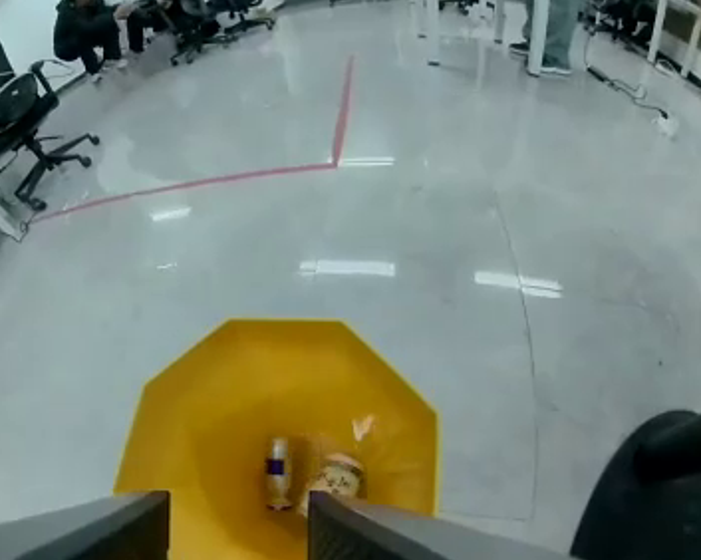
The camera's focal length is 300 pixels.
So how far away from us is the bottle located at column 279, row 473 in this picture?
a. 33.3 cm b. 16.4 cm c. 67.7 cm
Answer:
a
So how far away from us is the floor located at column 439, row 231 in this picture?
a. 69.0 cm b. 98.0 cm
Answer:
a
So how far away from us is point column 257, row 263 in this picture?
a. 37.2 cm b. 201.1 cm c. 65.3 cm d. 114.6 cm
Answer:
c
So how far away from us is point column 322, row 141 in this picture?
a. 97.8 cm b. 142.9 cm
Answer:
a
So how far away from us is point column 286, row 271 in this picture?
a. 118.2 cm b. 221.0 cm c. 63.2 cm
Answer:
c
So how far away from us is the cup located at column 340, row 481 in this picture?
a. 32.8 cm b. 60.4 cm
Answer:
a
